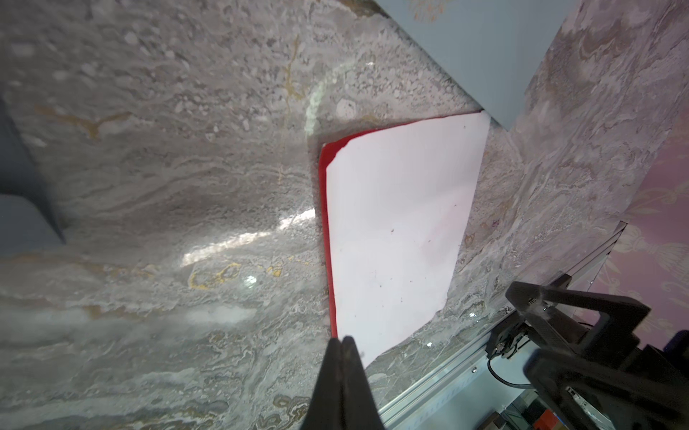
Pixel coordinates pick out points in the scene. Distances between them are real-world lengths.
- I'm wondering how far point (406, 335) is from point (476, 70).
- It comes to 211 millimeters.
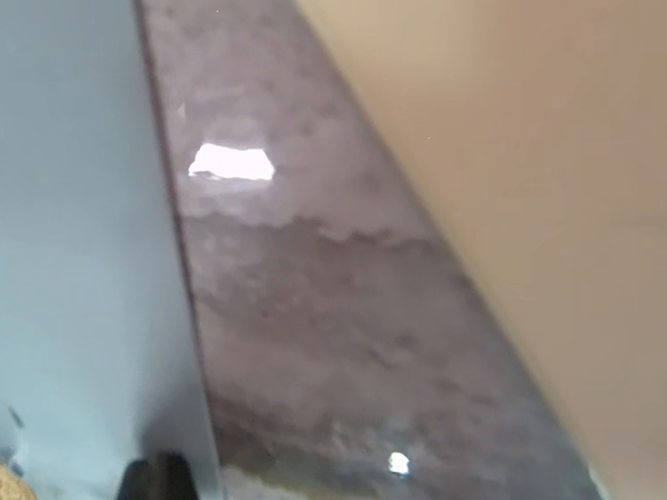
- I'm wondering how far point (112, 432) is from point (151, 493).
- It comes to 14 millimeters.
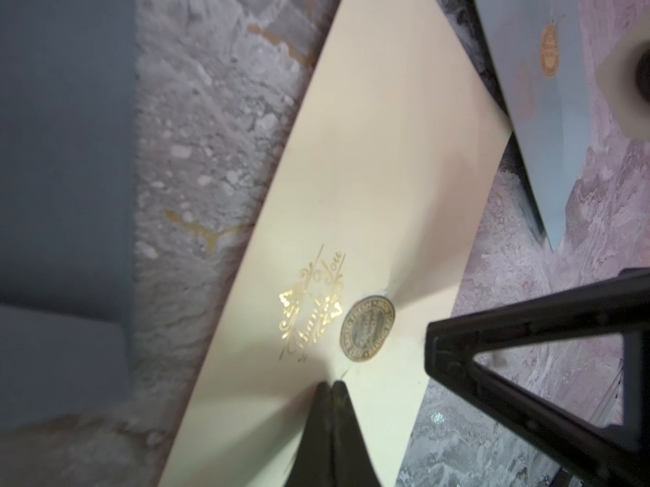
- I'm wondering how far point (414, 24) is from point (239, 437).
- It comes to 139 millimeters.
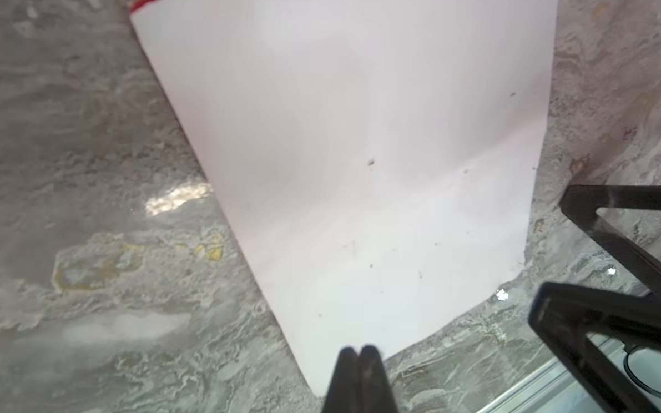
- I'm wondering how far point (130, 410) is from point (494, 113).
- It comes to 166 millimeters.
